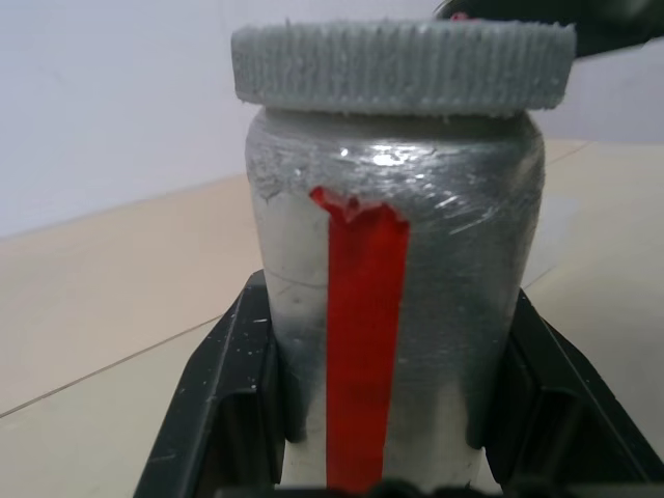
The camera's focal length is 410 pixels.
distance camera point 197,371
0.062 meters
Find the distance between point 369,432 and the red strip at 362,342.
0.017 meters
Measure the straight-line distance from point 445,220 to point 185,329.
0.245 meters
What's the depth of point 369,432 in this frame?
0.064 meters
